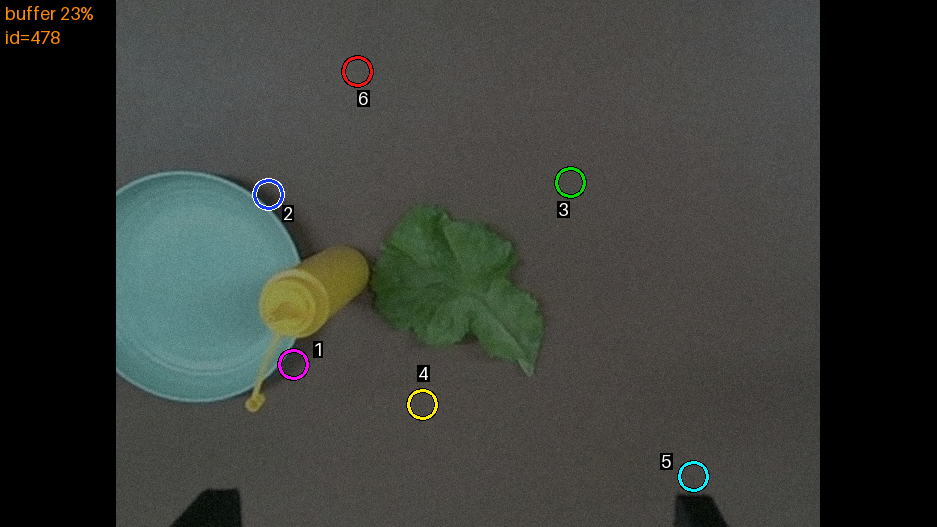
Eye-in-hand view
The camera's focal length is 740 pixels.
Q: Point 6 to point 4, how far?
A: Looks like 0.292 meters.
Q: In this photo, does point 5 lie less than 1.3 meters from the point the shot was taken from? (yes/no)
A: yes
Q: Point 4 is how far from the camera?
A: Somewhere near 0.656 meters.
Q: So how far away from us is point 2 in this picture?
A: 0.636 meters.
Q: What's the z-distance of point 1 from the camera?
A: It's roughly 0.661 meters from the lens.
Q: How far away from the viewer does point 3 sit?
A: About 0.609 meters.
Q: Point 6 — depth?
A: I'd estimate 0.611 meters.
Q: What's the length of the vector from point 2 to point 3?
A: Best guess: 0.257 meters.
